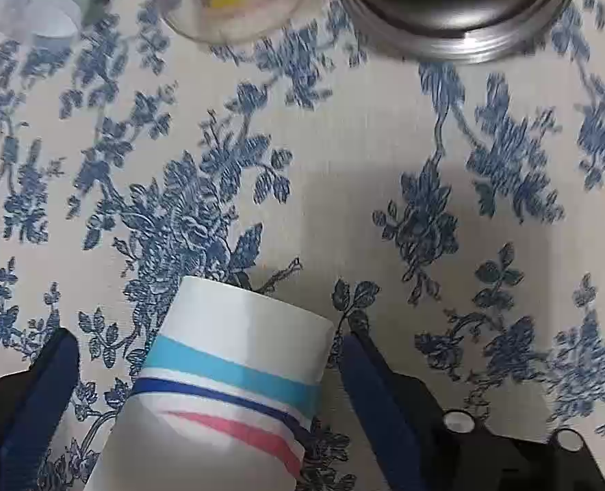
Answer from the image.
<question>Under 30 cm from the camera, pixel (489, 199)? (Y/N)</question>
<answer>Y</answer>
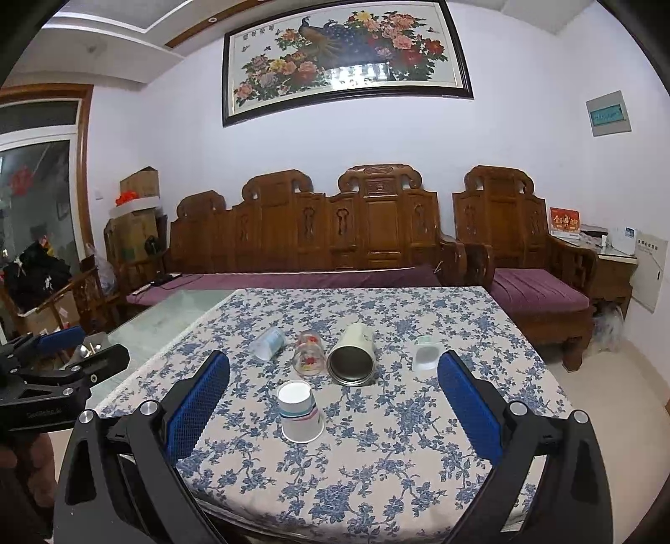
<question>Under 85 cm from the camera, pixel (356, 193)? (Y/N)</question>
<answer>N</answer>
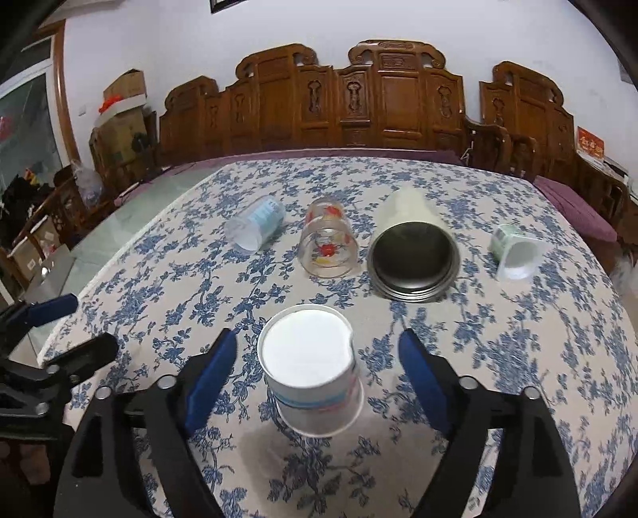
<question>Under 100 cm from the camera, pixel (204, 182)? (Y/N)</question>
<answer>Y</answer>
